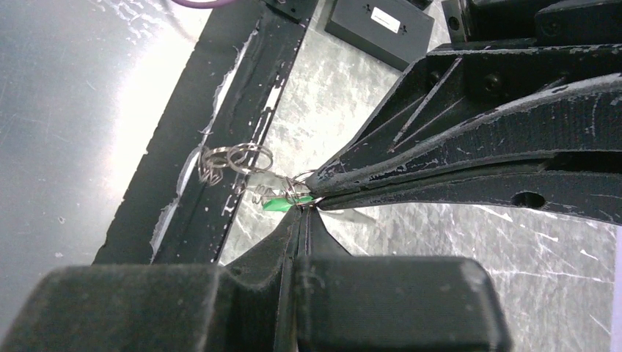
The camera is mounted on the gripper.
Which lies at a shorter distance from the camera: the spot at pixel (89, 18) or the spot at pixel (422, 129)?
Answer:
spot at pixel (422, 129)
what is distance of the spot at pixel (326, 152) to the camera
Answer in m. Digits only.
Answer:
0.434
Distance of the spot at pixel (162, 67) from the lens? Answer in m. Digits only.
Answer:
0.374
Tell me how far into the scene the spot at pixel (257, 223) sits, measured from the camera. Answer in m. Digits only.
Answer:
0.388
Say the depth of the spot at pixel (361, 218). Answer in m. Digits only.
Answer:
0.437
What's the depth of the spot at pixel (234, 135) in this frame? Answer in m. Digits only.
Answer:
0.393
